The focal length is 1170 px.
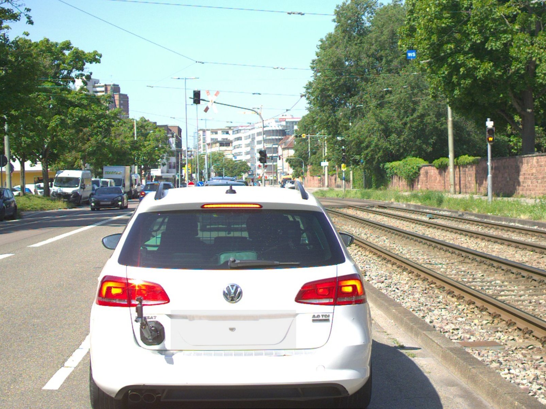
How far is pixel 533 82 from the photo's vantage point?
57.7 m

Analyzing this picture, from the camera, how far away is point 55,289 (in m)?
15.6

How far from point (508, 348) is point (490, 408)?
93.9 inches

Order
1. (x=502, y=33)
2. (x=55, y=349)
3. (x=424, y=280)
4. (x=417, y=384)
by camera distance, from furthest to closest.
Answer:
(x=502, y=33) → (x=424, y=280) → (x=55, y=349) → (x=417, y=384)

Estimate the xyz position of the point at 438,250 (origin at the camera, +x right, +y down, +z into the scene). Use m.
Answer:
(3.39, 0.94, 23.91)

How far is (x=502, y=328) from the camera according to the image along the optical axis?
11.5 meters

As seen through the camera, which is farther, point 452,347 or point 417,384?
point 452,347

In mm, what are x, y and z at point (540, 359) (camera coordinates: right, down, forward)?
(2191, 1263, 9569)

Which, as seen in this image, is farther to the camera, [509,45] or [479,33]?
[509,45]

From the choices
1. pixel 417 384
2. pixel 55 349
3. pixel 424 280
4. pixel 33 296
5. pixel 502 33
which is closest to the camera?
pixel 417 384

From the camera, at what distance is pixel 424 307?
13053mm

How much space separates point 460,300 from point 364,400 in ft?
26.9

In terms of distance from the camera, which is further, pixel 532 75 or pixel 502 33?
pixel 532 75

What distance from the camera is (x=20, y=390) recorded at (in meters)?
8.28

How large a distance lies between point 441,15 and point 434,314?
43296 millimetres

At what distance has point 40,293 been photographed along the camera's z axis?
49.3 feet

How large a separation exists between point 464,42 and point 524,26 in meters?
2.83

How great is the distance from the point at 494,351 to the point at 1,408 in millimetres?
4103

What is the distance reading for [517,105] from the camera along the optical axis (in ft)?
189

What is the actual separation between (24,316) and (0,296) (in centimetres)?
214

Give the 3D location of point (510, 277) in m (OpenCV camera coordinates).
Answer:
(3.53, 1.09, 17.40)

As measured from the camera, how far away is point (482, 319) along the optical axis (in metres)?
12.2

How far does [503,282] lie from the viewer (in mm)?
16691
